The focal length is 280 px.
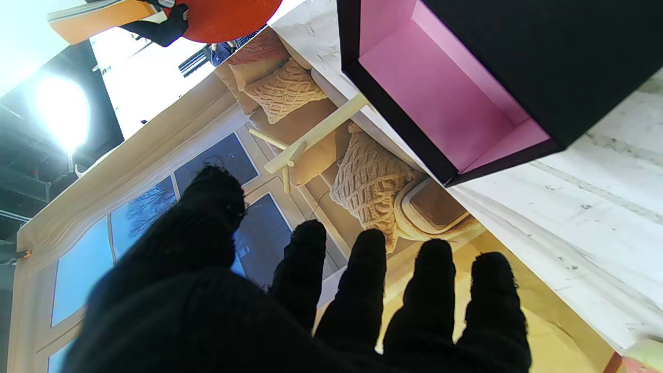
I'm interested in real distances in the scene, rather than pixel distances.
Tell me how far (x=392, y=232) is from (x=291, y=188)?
249mm

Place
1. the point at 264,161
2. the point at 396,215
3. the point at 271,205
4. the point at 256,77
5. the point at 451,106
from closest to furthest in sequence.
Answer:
the point at 451,106 → the point at 396,215 → the point at 271,205 → the point at 264,161 → the point at 256,77

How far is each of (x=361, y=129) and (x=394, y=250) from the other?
11.83 inches

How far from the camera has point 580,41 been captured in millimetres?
94

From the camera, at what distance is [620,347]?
0.999 ft

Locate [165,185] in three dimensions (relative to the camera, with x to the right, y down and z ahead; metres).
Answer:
(-0.462, -0.011, 0.792)

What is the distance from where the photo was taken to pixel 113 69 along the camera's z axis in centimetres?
374.0

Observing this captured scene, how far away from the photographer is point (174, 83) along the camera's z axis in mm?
4005

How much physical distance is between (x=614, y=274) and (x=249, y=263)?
0.545 meters

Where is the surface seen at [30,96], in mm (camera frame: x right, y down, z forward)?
(-3678, -1138, 3404)

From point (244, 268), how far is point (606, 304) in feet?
1.803

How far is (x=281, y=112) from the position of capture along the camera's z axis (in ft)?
2.620

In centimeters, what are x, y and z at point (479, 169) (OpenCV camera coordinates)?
(9.0, -1.2, 17.0)

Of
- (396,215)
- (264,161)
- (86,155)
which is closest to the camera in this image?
(396,215)

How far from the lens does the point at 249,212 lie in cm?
65.1

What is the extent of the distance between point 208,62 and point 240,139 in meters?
3.936

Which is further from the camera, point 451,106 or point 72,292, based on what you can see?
point 72,292

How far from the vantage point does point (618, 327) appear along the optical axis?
283 mm

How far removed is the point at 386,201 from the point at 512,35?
0.482 metres

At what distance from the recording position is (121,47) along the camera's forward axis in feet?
12.158

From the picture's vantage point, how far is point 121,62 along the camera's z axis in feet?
12.308

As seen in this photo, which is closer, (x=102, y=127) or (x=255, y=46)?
(x=255, y=46)

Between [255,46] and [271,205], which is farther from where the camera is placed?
[255,46]
